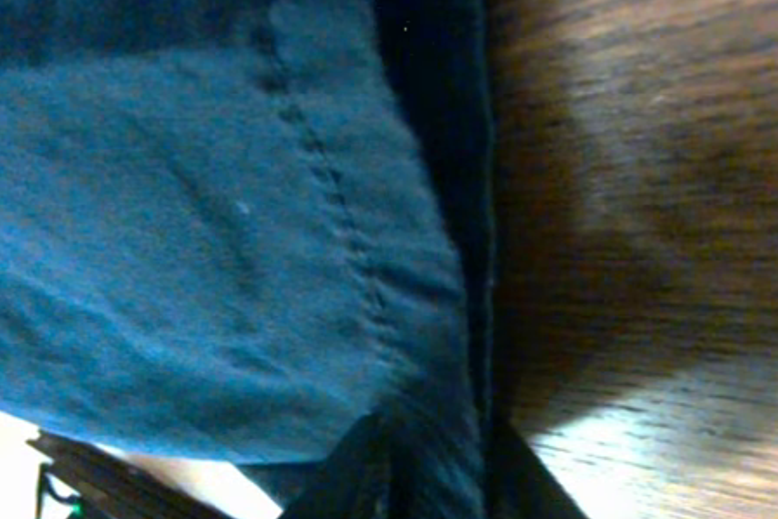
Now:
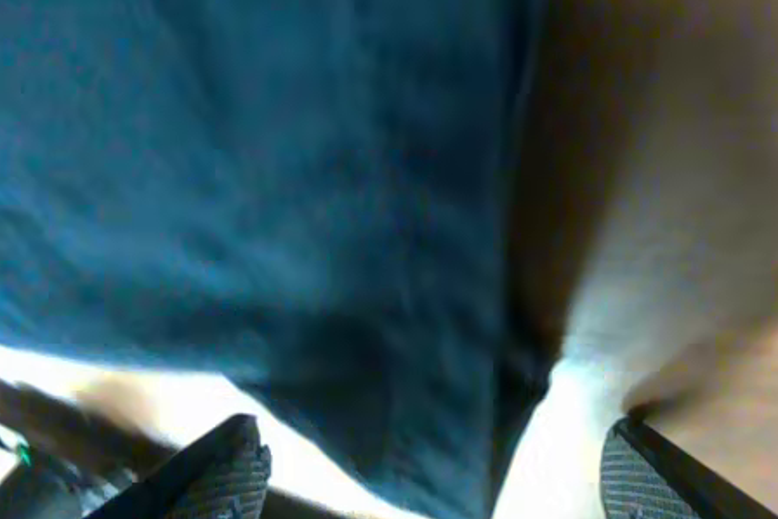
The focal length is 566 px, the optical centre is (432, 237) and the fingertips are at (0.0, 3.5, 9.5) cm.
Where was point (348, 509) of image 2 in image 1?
out of view
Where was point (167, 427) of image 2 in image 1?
[208, 494]
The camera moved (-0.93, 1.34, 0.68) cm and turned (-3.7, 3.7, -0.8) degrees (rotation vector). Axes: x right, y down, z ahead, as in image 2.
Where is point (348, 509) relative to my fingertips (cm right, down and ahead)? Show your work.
Same point in image 1: out of view, so can't triangulate
Estimated depth: about 21.9 cm
Right of the camera = (x - centre x) * depth / focal length = (348 - 432) * 21.9 / 566 = -3.3 cm
Down from the camera = (y - centre y) * depth / focal length = (509 - 237) * 21.9 / 566 = 10.5 cm
From the fingertips = (right, down, depth) - fingertips = (-3.3, 10.5, 21.9) - (0.0, 3.5, 9.5) = (-3.3, 7.0, 12.4) cm
Between the fingers? no
